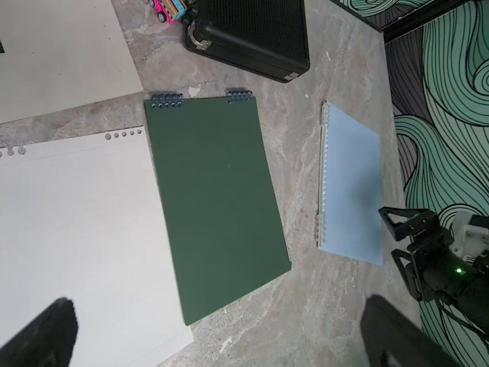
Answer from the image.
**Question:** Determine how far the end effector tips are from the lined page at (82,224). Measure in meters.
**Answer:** 0.259 meters

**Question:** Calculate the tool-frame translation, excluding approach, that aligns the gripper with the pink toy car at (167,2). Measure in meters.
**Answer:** 0.068 meters left, then 0.071 meters up

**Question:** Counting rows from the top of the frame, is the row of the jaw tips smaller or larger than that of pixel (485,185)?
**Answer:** larger

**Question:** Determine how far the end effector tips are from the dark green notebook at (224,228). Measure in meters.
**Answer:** 0.310 meters

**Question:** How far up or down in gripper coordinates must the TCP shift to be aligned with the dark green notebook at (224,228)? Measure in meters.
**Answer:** 0.190 meters down

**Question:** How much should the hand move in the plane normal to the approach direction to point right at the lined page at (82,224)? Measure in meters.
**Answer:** 0.145 meters left, then 0.124 meters down

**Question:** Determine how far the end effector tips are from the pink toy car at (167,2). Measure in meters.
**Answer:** 0.378 meters

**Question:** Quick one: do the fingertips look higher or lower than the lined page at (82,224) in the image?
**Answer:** lower

